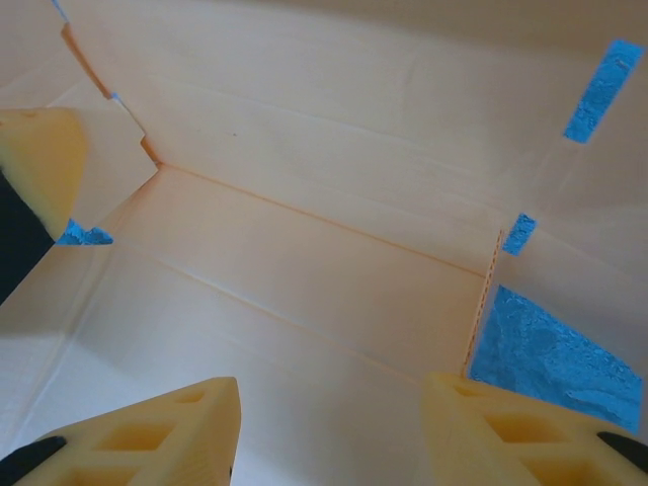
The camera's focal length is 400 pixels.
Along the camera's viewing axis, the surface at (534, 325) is 0.188 metres out.
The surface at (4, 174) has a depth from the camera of 0.104 metres.
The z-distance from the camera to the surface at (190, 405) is 0.076 metres.
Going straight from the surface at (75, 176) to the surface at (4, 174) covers 0.027 metres.
